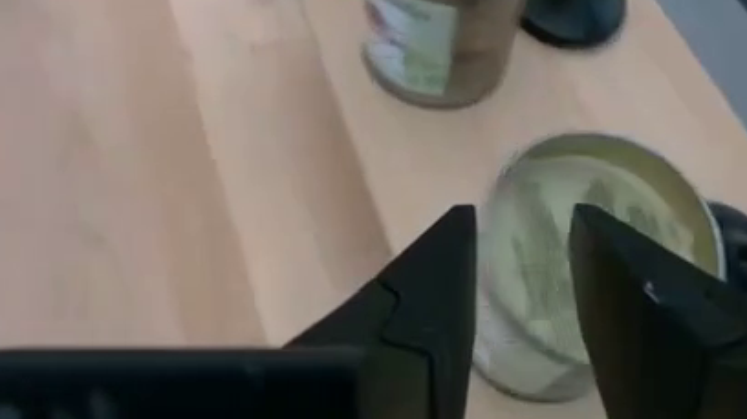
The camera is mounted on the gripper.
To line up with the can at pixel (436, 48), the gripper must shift left.
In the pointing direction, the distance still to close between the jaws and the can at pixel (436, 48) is 154 mm.
